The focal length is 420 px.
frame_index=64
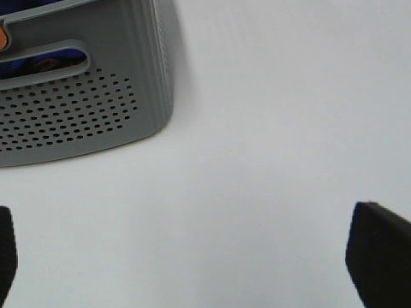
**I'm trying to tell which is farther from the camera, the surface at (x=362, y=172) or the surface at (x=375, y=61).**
the surface at (x=375, y=61)

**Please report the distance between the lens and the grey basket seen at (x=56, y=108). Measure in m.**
0.379 m

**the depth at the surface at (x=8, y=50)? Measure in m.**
0.312 m

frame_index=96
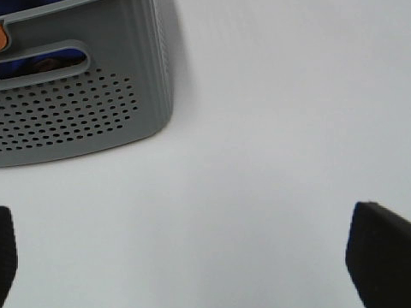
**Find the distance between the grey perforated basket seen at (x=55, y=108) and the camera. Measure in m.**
0.380 m

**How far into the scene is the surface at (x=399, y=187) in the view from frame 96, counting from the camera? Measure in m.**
0.411 m

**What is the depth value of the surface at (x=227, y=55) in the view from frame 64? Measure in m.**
0.534 m

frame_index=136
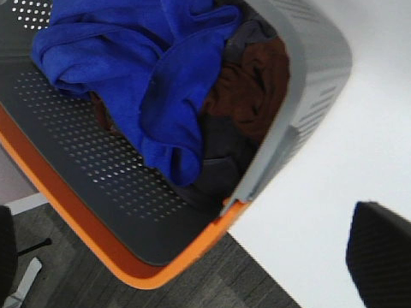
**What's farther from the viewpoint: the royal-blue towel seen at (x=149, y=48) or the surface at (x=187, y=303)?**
the surface at (x=187, y=303)

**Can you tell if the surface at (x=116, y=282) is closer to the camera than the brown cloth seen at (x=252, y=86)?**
no

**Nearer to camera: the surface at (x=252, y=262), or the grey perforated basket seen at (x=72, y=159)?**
the grey perforated basket seen at (x=72, y=159)

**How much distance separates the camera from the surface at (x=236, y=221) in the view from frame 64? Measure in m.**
0.399 m

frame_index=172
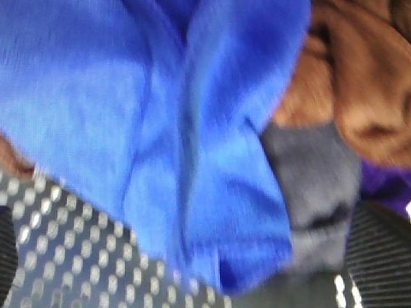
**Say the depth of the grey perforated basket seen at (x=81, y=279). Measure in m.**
0.216 m

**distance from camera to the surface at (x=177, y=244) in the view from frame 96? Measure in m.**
0.390 m

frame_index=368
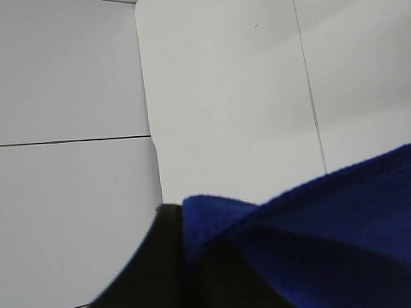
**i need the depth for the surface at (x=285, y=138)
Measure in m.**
0.753 m

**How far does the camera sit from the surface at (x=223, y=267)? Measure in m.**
0.085 m

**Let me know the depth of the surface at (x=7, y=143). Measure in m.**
0.975 m

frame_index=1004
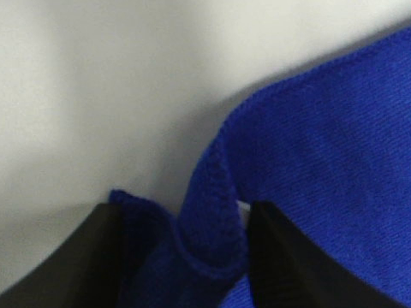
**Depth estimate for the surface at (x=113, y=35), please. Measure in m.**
0.104 m

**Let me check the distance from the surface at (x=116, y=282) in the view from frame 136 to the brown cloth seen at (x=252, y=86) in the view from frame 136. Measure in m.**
1.638 m

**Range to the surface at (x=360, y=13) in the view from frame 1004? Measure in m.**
0.120 m

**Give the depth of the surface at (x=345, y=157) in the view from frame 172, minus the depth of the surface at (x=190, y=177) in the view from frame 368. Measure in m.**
-0.834 m

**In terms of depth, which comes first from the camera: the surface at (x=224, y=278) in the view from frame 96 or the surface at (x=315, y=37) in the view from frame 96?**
the surface at (x=224, y=278) in the view from frame 96

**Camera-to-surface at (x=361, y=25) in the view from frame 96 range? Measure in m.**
0.550 m

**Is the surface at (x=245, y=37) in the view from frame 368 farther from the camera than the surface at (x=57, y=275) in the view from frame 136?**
no

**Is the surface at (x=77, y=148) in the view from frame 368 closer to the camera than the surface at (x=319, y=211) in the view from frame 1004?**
no

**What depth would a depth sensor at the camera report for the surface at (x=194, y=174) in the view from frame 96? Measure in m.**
0.433 m

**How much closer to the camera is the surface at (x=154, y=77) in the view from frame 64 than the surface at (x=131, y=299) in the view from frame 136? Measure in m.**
1.451 m

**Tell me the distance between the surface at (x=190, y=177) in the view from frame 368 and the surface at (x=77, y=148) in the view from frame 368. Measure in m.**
0.303 m

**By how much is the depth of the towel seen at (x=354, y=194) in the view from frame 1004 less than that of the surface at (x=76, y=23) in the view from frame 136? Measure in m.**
0.323 m

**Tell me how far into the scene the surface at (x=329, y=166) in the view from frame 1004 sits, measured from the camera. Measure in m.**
0.126 m

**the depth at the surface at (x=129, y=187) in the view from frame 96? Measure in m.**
0.428 m

